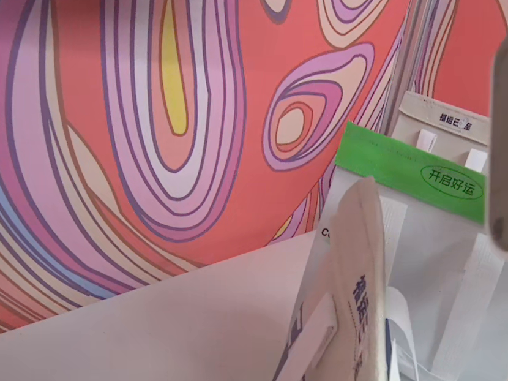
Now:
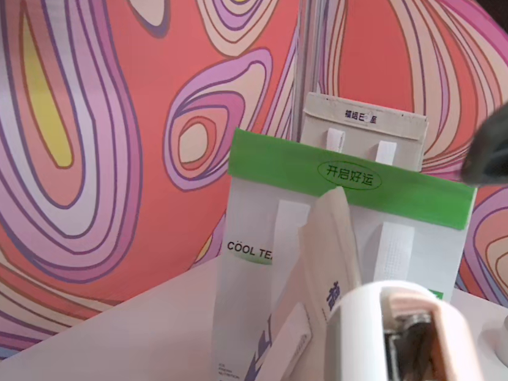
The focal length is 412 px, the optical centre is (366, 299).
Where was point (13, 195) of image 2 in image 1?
[133, 153]
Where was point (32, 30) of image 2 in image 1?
[174, 6]
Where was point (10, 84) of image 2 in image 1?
[148, 53]
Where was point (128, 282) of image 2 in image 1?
[213, 248]
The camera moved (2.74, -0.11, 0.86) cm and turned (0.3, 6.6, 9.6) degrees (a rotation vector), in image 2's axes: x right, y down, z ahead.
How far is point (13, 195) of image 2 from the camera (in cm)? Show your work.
In image 1: (133, 153)
Lens distortion: small, but non-square pixels can throw off triangulation
Estimated depth ≈ 43.2 cm
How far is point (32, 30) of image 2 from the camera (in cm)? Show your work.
In image 1: (174, 6)
Lens distortion: small, but non-square pixels can throw off triangulation
Estimated depth ≈ 40.5 cm
